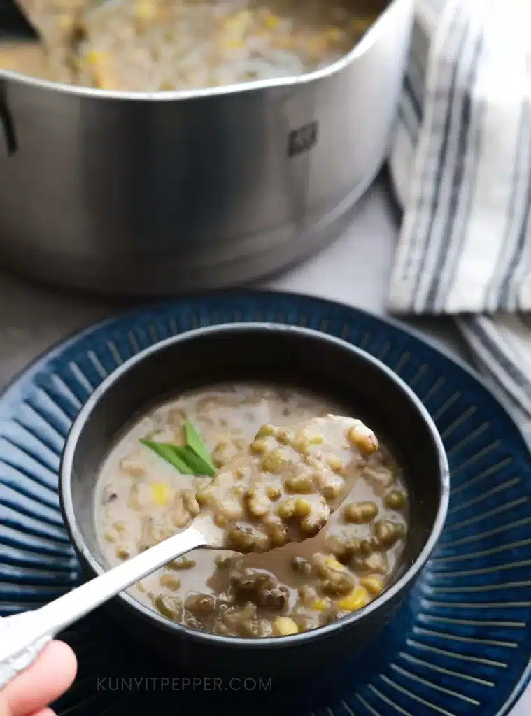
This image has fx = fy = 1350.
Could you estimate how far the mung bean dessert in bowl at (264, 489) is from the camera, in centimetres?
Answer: 40.9 cm
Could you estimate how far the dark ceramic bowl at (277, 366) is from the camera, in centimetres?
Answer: 47.1 cm
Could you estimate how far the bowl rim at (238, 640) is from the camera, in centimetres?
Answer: 37.2 cm
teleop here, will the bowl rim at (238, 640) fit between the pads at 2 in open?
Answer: no
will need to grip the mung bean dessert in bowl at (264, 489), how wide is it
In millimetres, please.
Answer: 122 mm
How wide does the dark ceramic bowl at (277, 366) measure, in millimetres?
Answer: 125 mm
